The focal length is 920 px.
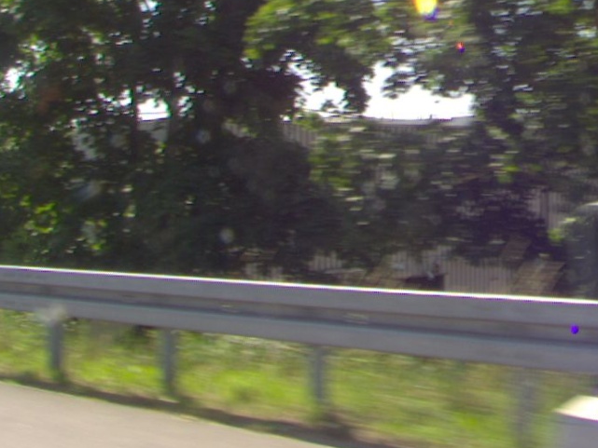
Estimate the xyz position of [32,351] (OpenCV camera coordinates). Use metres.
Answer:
(-2.11, 1.00, 8.29)

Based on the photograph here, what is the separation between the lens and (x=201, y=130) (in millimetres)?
16435

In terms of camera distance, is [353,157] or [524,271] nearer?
[353,157]

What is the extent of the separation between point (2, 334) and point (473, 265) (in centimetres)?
448

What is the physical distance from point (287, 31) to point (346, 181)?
152cm

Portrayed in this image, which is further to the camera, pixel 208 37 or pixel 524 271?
pixel 208 37

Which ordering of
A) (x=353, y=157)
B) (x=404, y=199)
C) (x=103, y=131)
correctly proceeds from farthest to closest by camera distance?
(x=103, y=131) → (x=404, y=199) → (x=353, y=157)

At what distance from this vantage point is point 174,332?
6150 mm

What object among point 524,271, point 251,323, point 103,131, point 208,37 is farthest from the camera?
point 103,131

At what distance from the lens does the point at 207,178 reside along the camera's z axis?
1435 centimetres

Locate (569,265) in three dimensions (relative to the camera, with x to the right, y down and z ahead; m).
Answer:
(3.18, 0.49, 10.51)

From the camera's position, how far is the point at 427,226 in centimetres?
1079

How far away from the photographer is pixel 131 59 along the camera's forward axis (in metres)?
13.7

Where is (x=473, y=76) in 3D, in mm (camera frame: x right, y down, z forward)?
(1294, -1056, 6721)

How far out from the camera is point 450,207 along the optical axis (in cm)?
987

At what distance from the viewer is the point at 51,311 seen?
270 inches

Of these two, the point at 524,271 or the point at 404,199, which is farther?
the point at 404,199

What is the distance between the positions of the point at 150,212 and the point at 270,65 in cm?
271

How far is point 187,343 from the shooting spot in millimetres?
7281

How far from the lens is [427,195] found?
1007 cm

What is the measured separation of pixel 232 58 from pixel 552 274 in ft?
22.1

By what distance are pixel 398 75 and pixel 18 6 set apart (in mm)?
5048

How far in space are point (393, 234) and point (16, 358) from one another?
5.16 m
